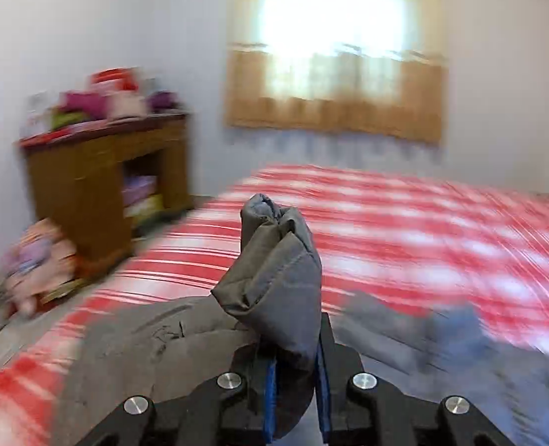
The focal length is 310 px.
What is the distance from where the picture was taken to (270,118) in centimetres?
197.3

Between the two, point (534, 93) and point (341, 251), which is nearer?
point (341, 251)

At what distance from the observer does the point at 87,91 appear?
5.374ft

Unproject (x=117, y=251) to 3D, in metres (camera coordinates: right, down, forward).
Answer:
(-0.876, 0.148, 1.549)

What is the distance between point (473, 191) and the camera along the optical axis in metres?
1.099

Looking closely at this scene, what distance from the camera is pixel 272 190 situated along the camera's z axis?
3.092ft

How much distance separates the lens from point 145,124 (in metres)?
1.663

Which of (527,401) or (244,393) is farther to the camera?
(527,401)

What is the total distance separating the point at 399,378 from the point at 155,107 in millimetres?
2051

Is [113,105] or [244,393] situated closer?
[244,393]

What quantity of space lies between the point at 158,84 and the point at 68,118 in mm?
973

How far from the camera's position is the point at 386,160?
1.935 meters

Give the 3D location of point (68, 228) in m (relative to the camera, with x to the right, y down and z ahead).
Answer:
(-1.052, 0.012, 1.320)

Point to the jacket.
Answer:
(141,346)

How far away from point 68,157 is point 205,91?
1.159 metres

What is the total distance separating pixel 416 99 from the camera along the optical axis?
1710mm

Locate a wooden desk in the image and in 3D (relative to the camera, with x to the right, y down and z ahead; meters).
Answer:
(106, 187), at (-0.869, -0.191, 1.420)

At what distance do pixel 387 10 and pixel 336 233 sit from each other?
1779 millimetres

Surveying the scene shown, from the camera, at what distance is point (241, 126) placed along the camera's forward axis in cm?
203.6
